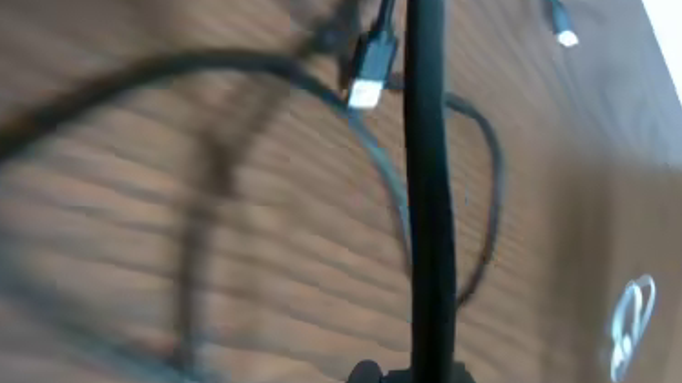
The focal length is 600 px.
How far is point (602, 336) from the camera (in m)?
0.644
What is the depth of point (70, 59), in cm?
14.6
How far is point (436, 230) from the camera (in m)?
0.093
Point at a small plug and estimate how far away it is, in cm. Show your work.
Pixel: (376, 48)
Opposite edges: (361, 109), (381, 31)
Apparent span = √((381 - 361)² + (109 - 31)²) = 81 px
Real span ≈ 3.3 cm
Distance from the camera = focal length × real span / apparent span = 600 × 3.3 / 81 = 24.4 cm
